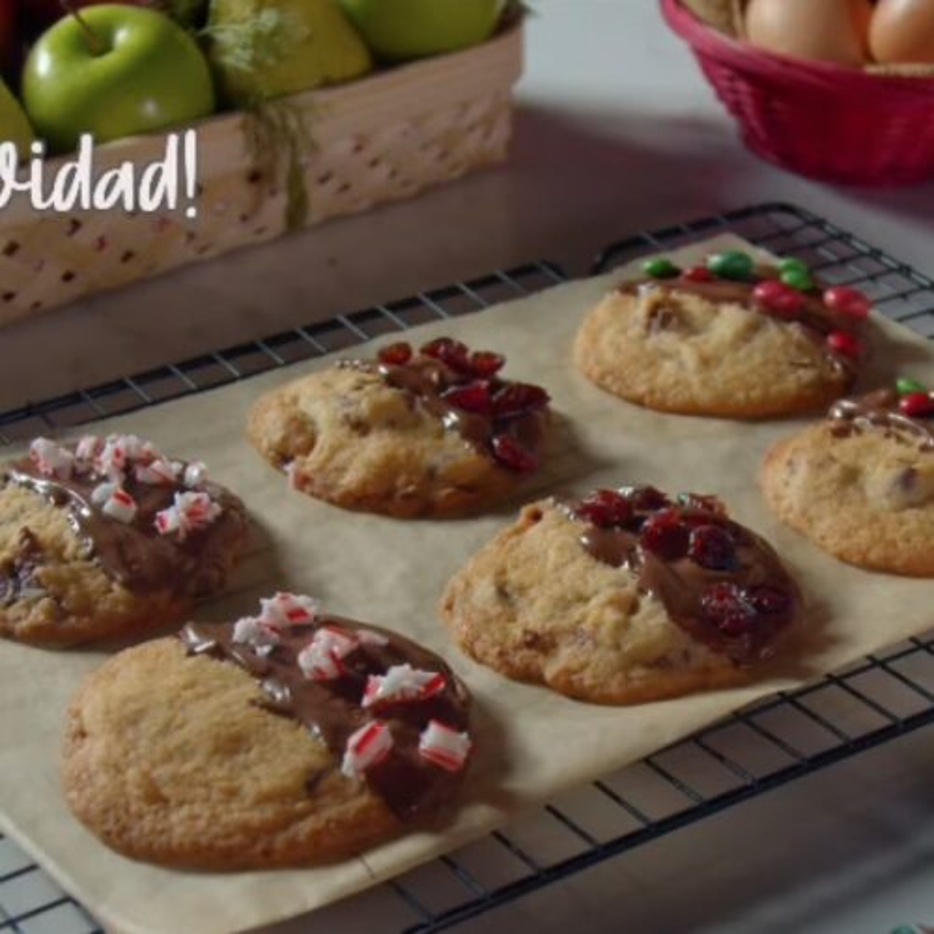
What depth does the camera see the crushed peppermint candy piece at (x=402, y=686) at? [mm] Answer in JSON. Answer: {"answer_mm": 677}
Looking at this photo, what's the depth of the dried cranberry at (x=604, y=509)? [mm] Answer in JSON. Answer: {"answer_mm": 742}
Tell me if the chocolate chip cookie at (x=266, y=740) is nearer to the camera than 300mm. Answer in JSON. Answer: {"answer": false}
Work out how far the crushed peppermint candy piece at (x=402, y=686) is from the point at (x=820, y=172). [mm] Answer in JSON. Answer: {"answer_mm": 318}
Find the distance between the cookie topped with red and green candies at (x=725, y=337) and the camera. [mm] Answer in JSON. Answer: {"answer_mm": 825}
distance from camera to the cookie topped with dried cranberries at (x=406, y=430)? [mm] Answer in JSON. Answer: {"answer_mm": 784}
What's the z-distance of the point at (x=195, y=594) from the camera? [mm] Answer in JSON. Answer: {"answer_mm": 734}
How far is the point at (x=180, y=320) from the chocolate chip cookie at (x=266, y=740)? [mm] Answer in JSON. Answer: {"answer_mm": 223}
